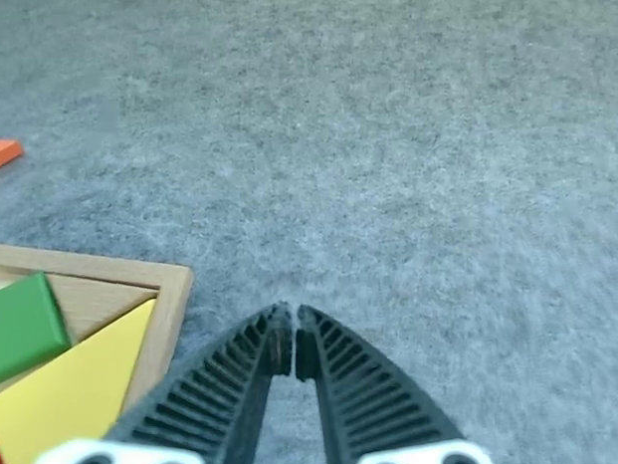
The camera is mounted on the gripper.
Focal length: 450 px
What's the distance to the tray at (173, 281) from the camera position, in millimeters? 184 millimeters
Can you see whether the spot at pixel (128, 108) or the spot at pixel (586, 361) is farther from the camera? The spot at pixel (128, 108)
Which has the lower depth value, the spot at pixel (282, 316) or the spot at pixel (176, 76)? The spot at pixel (282, 316)
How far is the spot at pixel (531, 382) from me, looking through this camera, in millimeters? 169 millimeters
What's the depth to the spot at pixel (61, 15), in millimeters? 285 millimeters
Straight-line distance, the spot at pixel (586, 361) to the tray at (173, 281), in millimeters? 166 millimeters
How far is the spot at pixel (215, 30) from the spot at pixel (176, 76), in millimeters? 43 millimeters
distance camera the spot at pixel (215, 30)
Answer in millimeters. 275 millimeters
